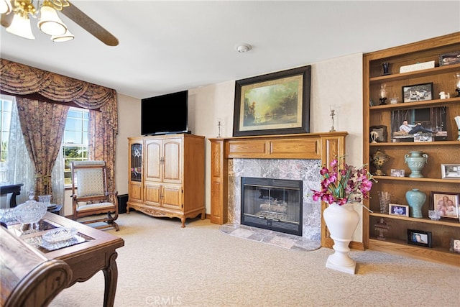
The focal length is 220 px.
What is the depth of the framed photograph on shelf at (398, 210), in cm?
268.0
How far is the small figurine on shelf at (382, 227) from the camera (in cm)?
285.7
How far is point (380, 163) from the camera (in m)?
2.846
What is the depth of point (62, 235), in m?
1.616
